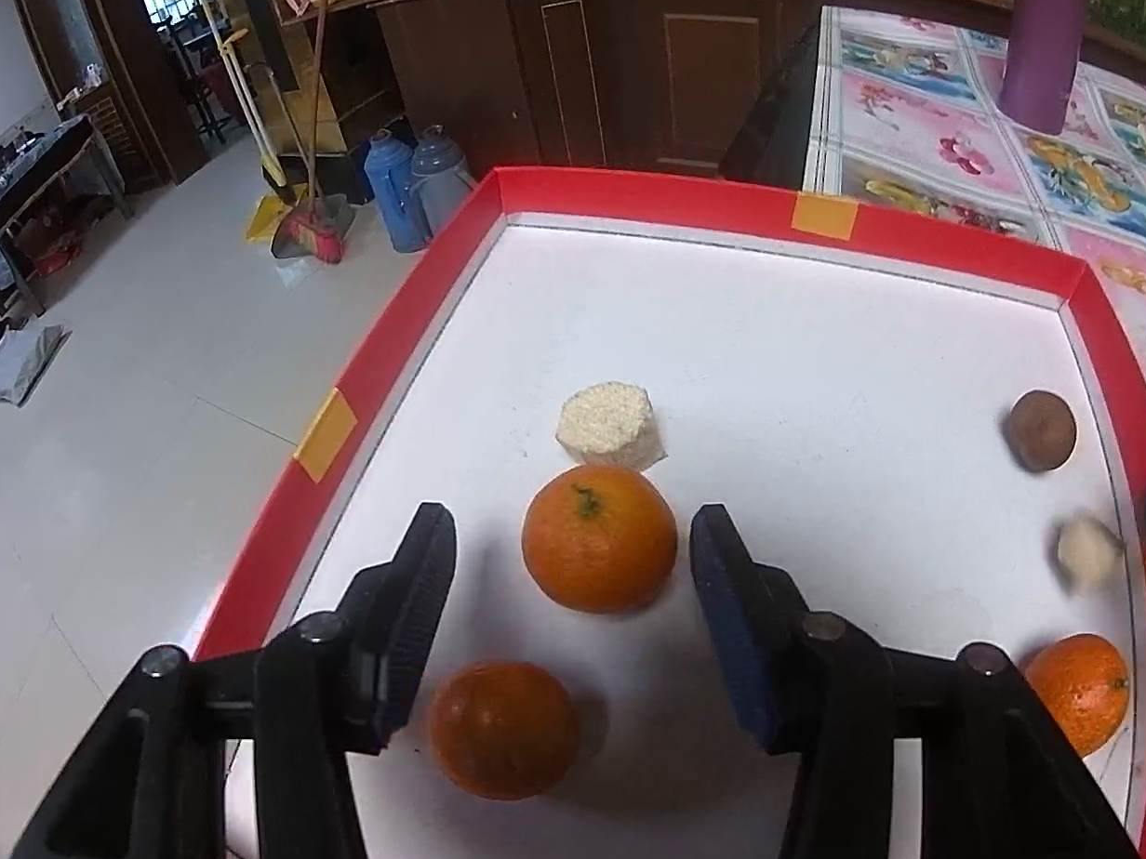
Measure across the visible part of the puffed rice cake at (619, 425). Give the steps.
Real size ≈ 2.7 cm
Edge pixels: (559, 416), (659, 431)
Size in pixels = √((659 - 559)² + (431 - 416)²) = 101 px
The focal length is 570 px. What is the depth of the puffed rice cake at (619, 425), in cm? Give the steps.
Distance from the camera = focal length · real size / size in pixels = 570 · 2.7 / 101 = 15.2 cm
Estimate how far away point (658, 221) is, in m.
0.225
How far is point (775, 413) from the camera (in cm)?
16.7
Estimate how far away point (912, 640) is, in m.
0.116
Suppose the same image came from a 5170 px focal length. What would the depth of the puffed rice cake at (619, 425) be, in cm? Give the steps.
Distance from the camera = focal length · real size / size in pixels = 5170 · 2.7 / 101 = 138.2 cm
